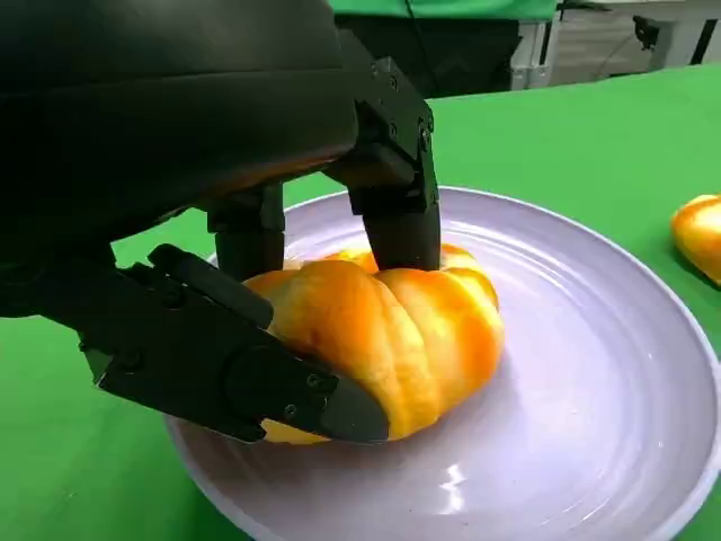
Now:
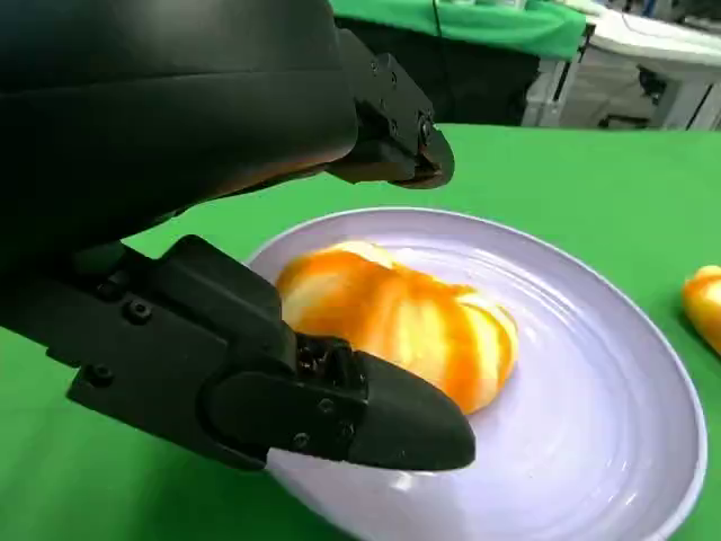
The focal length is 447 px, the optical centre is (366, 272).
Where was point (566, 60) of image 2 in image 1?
[545, 20]
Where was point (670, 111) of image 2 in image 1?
[668, 54]
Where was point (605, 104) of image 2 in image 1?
[603, 64]
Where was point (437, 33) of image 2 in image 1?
[409, 14]
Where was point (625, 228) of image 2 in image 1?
[613, 172]
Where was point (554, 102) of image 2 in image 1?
[541, 65]
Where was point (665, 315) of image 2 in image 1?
[657, 252]
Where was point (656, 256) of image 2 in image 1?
[647, 195]
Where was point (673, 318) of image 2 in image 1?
[665, 254]
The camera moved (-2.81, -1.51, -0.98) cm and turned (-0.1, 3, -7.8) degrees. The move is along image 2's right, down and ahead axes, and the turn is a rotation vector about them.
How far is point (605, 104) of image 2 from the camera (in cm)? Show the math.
Same point in image 1: (603, 64)
Lens distortion: small
Corrected for the turn = (603, 64) rotated by (0.1, -3, 7.8) degrees = (599, 100)
Disparity in x = 599 - 605 = -6 px, too small to triangulate
Depth ~ 236.1 cm
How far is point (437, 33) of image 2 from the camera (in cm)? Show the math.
Same point in image 1: (409, 14)
Lens distortion: small
Corrected for the turn = (409, 14) rotated by (0.1, -3, 7.8) degrees = (420, 21)
Disparity in x = 420 - 437 = -17 px
Pixels from centre = 420 - 366 = 54 px
Depth = (focal length * move right - pixels from centre * move ahead) / disparity = (447 * (-2.81) - 54 * (-0.98)) / (-17) = (-1256.07 - (-52.92)) / (-17) = -1203.15 / (-17) = 70.8 cm
